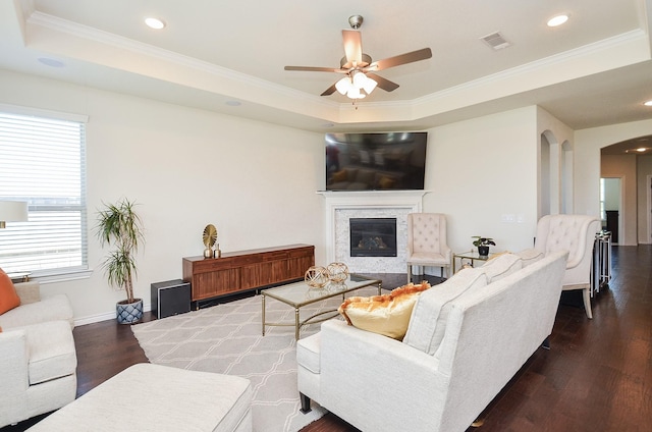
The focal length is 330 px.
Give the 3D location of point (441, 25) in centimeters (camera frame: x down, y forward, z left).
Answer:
(-183, 315, -112)

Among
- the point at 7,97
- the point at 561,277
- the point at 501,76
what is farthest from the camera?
the point at 501,76

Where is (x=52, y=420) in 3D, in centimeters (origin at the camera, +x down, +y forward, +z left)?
(87, 140, 117)

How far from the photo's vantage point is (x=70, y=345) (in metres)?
2.17

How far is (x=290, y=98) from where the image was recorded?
15.8 feet

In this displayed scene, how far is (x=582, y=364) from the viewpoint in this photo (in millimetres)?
2715

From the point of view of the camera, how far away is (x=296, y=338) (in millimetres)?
3123

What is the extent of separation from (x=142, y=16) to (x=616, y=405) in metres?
4.78

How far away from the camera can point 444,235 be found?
5.56m

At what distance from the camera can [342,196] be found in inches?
246

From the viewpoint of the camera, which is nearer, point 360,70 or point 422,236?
point 360,70

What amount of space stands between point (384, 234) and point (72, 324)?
4.94 meters

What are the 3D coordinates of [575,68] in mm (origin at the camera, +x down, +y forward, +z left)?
(-1676, 3715, -2836)

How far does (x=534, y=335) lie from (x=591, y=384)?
1.75 feet

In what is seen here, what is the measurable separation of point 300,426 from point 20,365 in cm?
165

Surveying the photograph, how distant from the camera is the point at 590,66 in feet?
11.9

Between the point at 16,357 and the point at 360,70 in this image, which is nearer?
the point at 16,357

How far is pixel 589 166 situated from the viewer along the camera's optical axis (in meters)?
6.42

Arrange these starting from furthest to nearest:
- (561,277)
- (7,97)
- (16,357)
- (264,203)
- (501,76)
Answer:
(264,203)
(501,76)
(7,97)
(561,277)
(16,357)

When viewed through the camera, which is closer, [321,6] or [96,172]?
[321,6]

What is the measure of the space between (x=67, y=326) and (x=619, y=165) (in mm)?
12719

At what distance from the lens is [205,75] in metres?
3.93

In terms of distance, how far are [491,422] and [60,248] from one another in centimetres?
445
